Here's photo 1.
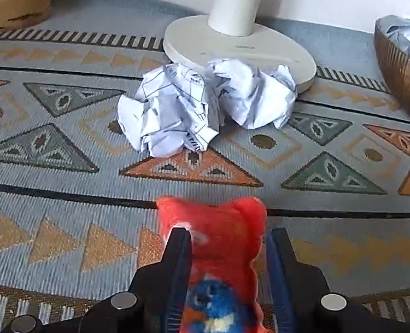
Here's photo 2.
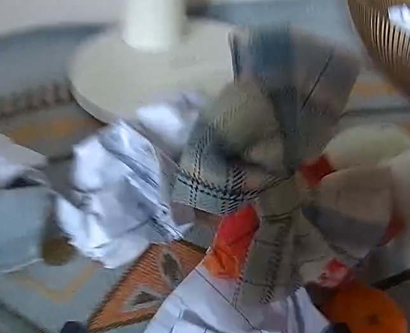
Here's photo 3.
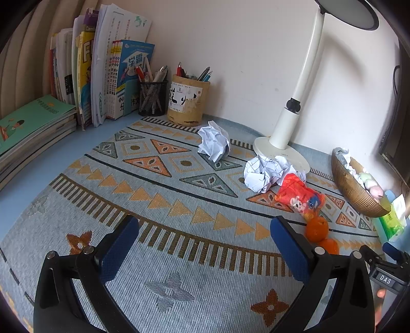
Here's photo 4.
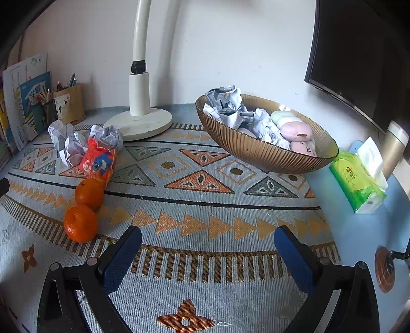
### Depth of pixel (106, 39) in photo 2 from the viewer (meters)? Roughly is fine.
0.29 m

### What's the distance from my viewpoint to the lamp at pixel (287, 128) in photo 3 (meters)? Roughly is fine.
0.33 m

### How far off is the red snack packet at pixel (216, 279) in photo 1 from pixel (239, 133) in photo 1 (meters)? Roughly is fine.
0.14 m

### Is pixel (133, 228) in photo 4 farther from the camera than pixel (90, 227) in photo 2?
no

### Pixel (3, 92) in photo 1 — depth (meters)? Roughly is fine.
0.23 m

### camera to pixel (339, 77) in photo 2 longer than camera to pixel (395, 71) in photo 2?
no

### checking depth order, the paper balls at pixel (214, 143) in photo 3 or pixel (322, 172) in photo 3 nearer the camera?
the paper balls at pixel (214, 143) in photo 3

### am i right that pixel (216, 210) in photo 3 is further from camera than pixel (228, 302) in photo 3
yes

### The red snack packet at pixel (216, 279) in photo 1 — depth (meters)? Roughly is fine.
0.12 m

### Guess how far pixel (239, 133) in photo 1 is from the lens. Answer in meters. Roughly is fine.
0.24 m

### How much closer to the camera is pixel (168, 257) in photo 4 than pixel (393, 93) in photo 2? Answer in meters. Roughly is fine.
0.18 m

